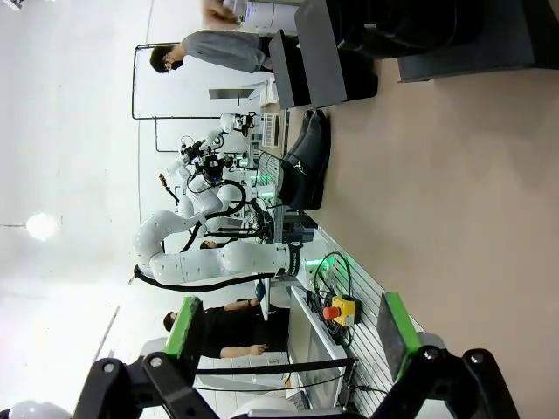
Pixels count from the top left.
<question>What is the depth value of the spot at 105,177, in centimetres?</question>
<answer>419.1</answer>
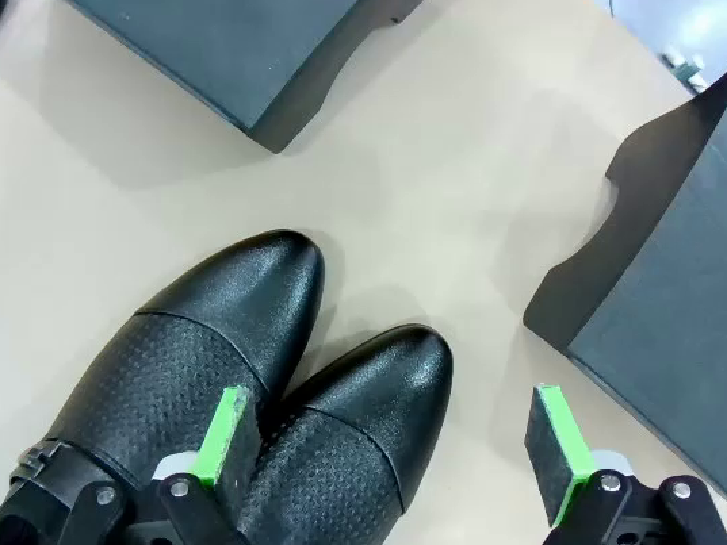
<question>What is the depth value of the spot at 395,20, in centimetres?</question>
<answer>28.7</answer>
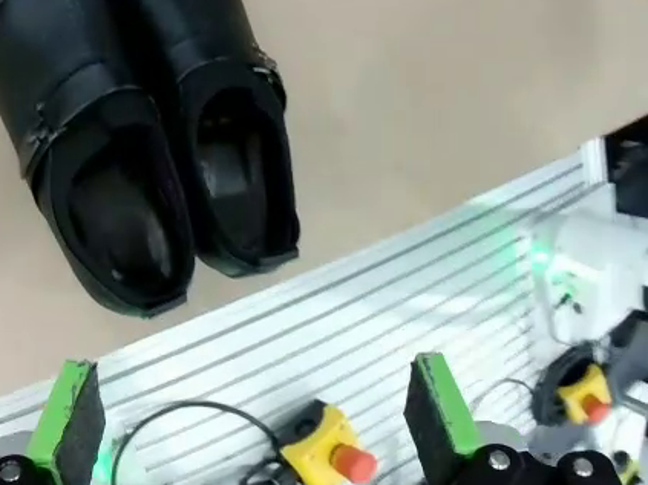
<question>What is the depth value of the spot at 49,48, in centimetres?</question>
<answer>25.8</answer>
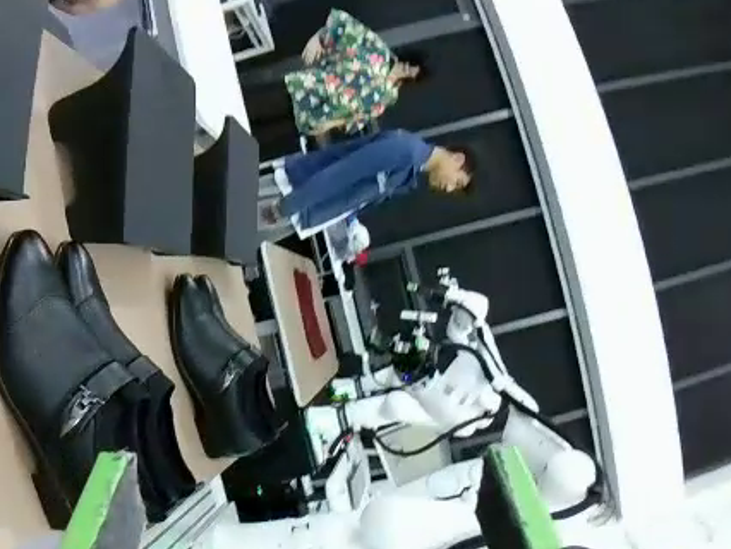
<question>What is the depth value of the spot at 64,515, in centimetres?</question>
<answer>42.9</answer>
